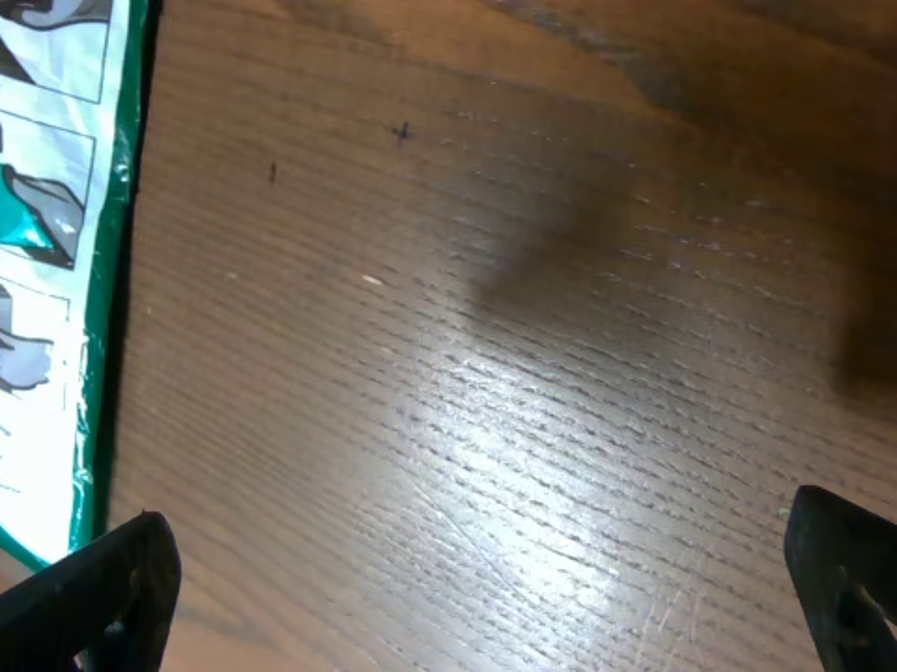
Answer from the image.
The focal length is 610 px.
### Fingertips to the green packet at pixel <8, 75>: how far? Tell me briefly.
16.9 centimetres from the fingertips.

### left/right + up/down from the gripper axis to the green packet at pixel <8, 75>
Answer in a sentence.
It's 12.0 centimetres to the left and 6.7 centimetres up.

